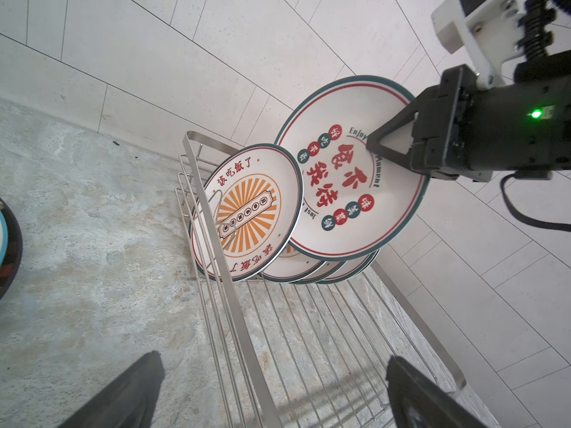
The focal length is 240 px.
The surface at (270, 305) to the surface at (84, 383), how far? In metres, please. -> 0.227 m.
The surface at (118, 387): less than 0.042 m from camera? Yes or no? -> No.
Seen from the camera, which is farther off, the surface at (261, 346) or the surface at (34, 107)? -> The surface at (34, 107).
